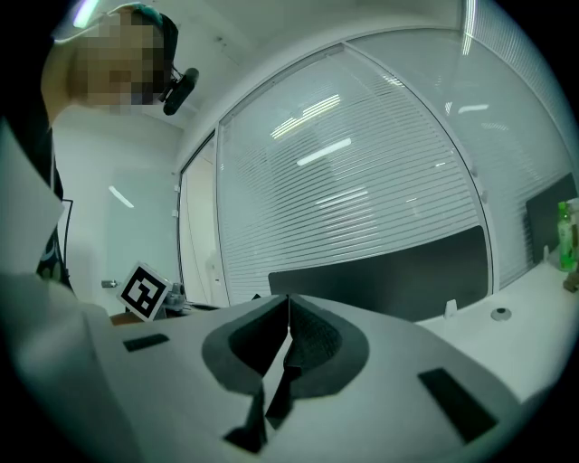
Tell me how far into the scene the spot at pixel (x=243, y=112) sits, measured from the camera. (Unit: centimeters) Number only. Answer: 86.4
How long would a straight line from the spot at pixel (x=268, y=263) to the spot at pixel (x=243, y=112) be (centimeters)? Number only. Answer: 114.9
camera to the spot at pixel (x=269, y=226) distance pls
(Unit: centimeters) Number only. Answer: 61.9
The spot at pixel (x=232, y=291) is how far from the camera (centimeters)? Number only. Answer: 71.7
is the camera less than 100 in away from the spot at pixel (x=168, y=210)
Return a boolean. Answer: True
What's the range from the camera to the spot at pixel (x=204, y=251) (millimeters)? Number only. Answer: 1332
